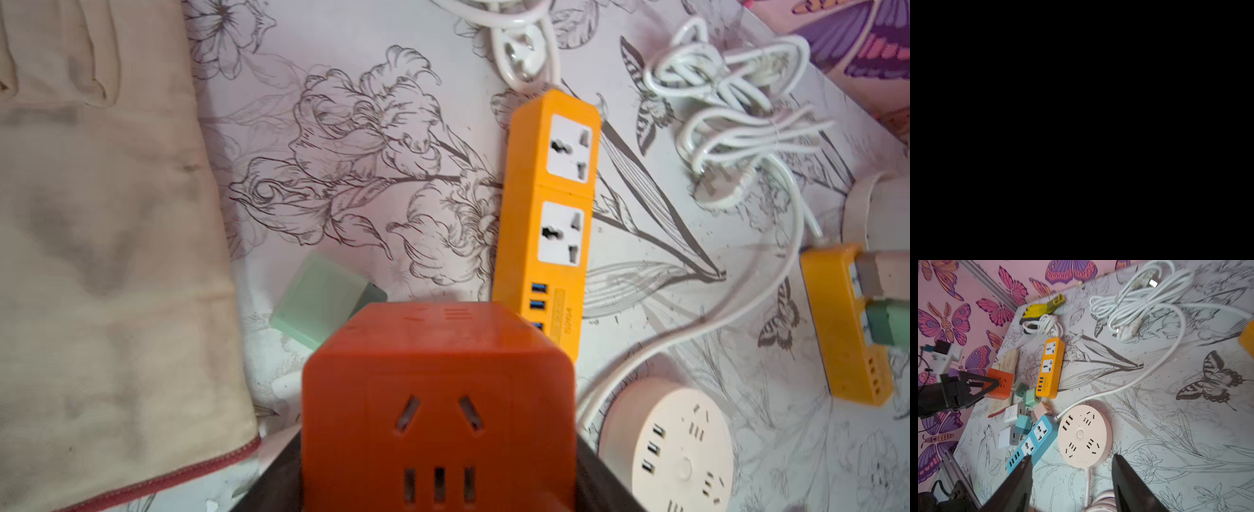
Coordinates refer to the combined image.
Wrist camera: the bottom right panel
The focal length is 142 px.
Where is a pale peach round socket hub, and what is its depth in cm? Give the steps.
Pixel: (1084, 436)
Endpoints: (1057, 436), (1112, 436)
Apparent size = 1112 - 1057 = 55 px
Actual size ~ 11.1 cm
Distance from the camera = focal length * actual size / apparent size = 142 * 11.1 / 55 = 28.7 cm
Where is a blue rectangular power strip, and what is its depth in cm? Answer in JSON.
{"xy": [1032, 441], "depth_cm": 33.3}
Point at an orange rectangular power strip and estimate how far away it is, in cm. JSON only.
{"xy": [1050, 366], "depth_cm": 37.8}
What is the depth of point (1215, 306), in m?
0.24
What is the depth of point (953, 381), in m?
0.28
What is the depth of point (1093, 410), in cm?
27.4
